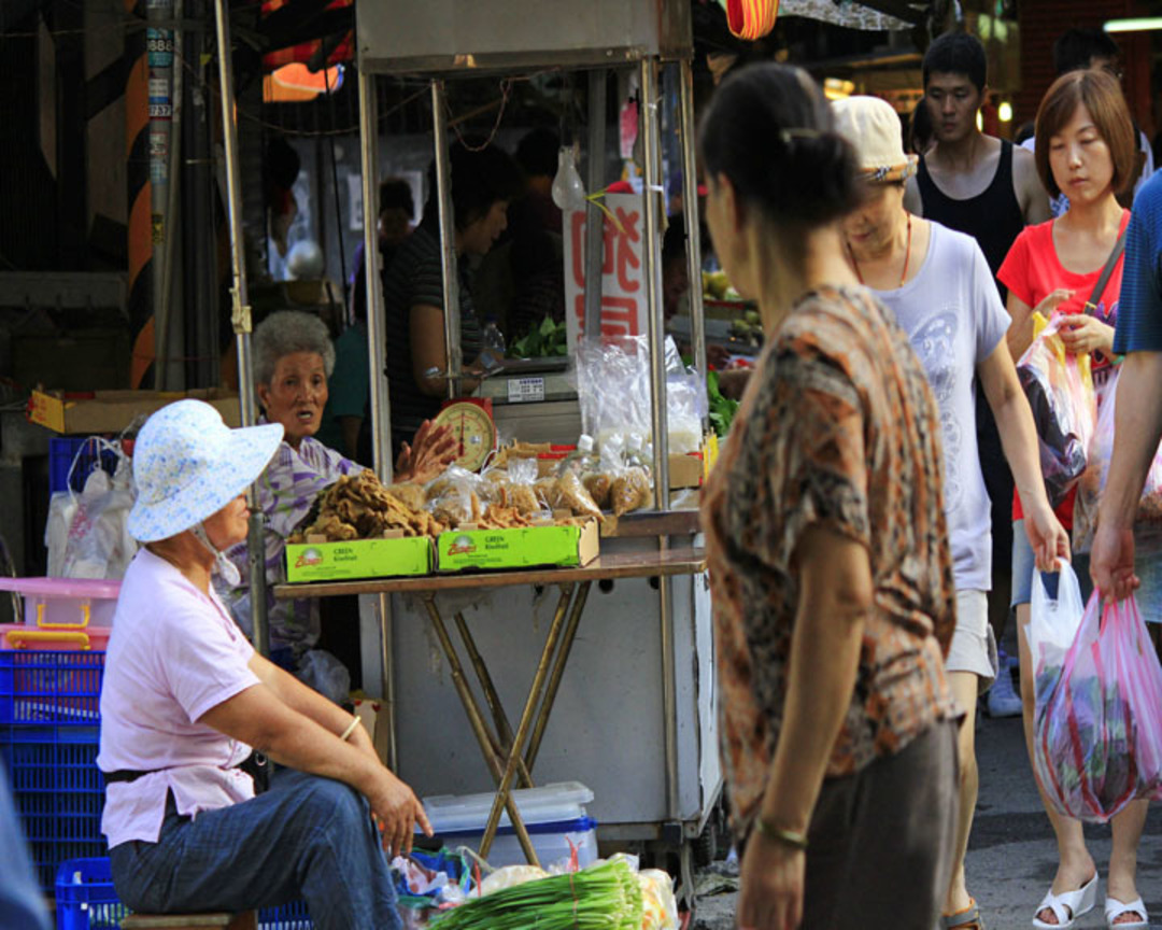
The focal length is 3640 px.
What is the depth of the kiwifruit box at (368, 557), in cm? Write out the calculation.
Edges: (286, 564), (433, 556)
True size ≈ 35.4 cm
Size in the image = √((433 − 286)² + (564 − 556)²) = 147 px
Depth = focal length × true size / size in the image = 3640 × 35.4 / 147 = 876.6 cm
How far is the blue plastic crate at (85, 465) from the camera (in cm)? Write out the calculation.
Edges: (48, 459), (118, 459)
True size ≈ 19.8 cm
Size in the image = 118 − 48 = 70 px
Depth = focal length × true size / size in the image = 3640 × 19.8 / 70 = 1029.6 cm
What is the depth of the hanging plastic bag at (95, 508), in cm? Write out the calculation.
Edges: (92, 436), (92, 579)
True size ≈ 39.6 cm
Size in the image = 579 − 436 = 143 px
Depth = focal length × true size / size in the image = 3640 × 39.6 / 143 = 1008.0 cm
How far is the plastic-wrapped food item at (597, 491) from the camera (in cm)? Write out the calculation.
Edges: (601, 470), (601, 509)
True size ≈ 10.6 cm
Size in the image = 509 − 470 = 39 px
Depth = focal length × true size / size in the image = 3640 × 10.6 / 39 = 989.3 cm
